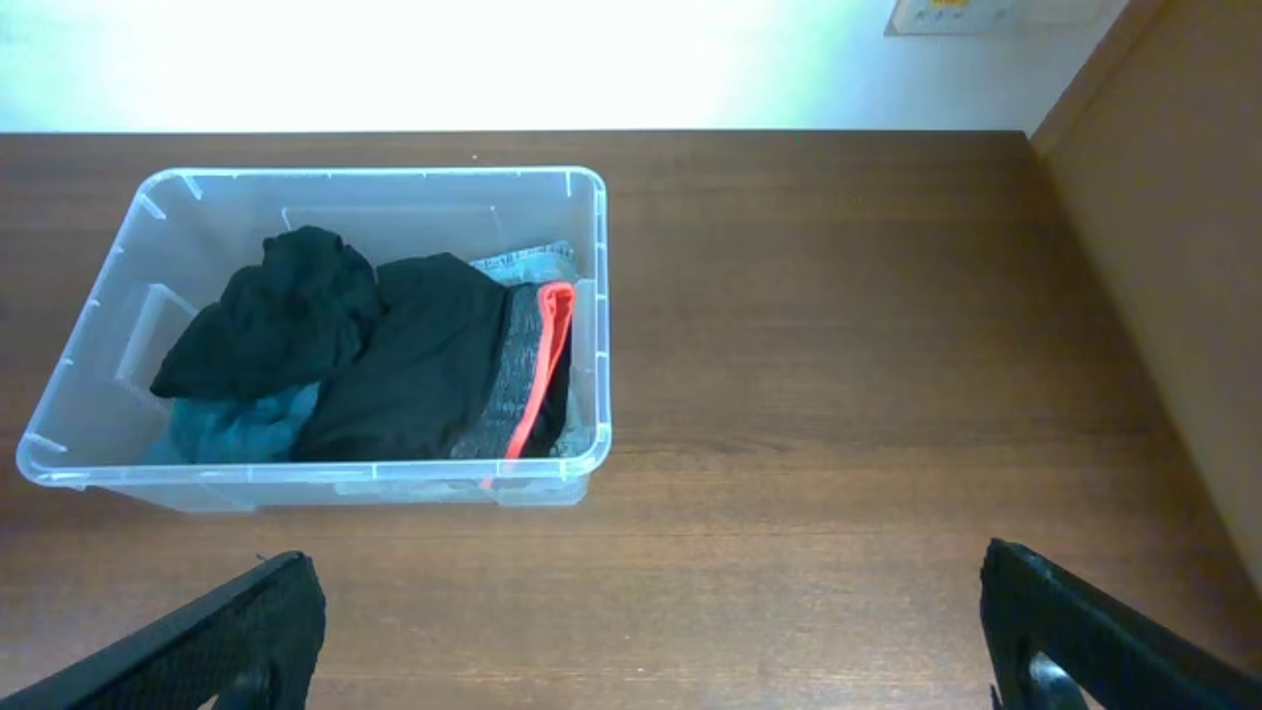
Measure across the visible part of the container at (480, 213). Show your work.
Physical span ≈ 38.7 cm
Edge pixels: (70, 340), (608, 340)
Span in the image = 608 - 70 = 538 px
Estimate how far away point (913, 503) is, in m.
0.554
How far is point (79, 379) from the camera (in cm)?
45.3
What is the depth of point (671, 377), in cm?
61.0
